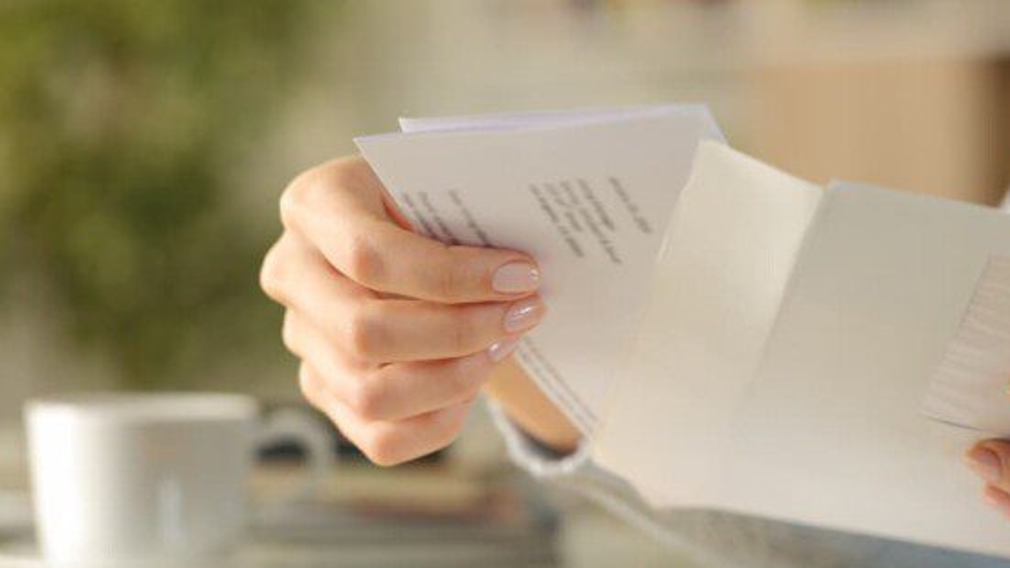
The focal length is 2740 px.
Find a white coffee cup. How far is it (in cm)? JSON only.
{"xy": [154, 475], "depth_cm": 100.0}
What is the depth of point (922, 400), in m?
0.794
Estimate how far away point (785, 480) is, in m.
0.851
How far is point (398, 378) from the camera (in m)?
0.834
